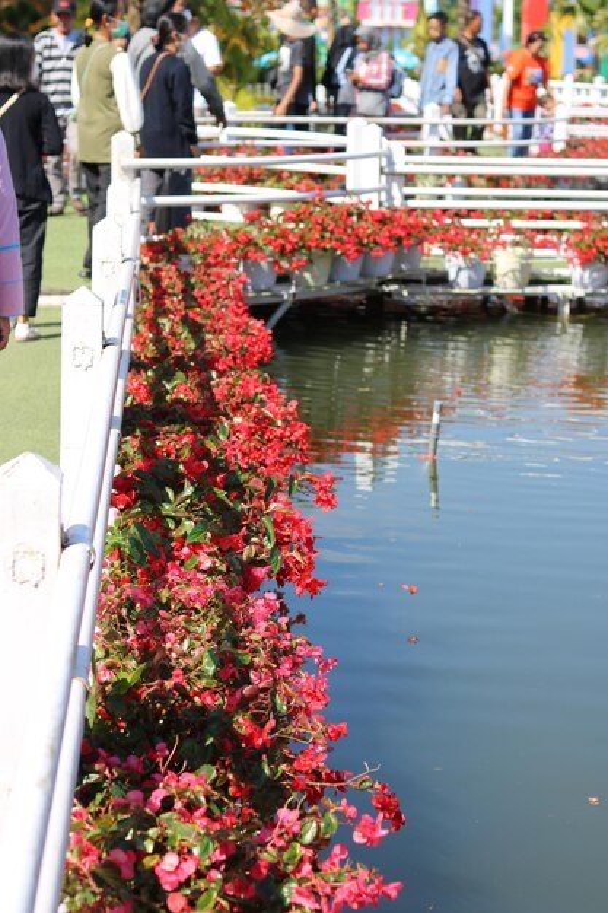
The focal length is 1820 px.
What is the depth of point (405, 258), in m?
15.672
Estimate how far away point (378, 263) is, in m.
15.180
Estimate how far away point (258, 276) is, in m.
14.008
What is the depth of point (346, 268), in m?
14.812
